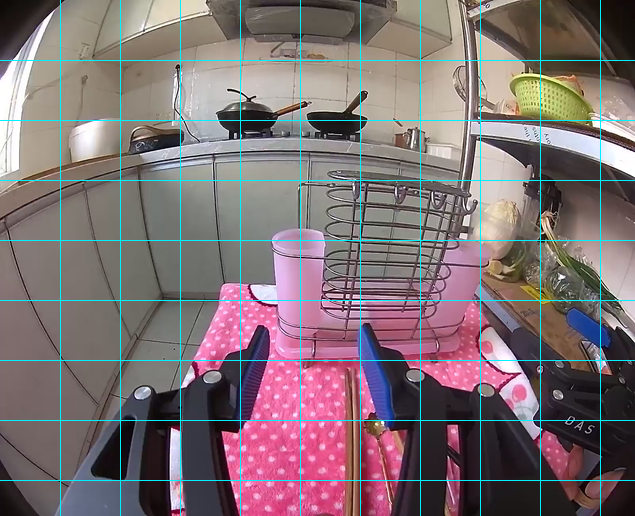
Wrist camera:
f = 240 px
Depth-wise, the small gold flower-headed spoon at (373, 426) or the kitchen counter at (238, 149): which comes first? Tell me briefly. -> Looks like the small gold flower-headed spoon.
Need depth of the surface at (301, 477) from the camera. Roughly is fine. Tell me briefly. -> Approximately 18 cm.
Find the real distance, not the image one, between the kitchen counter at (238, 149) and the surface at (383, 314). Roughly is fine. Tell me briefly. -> Looks like 85 cm.
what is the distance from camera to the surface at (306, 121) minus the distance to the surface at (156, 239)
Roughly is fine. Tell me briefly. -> About 33 cm further away.
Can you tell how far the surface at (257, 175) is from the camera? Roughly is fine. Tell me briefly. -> Maybe 93 cm.
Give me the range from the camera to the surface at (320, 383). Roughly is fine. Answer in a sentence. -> I'd estimate 29 cm.
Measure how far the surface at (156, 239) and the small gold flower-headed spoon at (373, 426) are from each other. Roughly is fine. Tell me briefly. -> Just about 117 cm.
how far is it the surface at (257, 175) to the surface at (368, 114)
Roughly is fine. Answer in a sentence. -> It comes to 93 cm.
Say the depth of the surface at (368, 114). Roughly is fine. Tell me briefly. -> Around 132 cm.
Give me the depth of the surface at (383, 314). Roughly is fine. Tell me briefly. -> Around 35 cm.
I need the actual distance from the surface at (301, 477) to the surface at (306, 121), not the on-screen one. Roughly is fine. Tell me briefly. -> Around 159 cm, point to point.
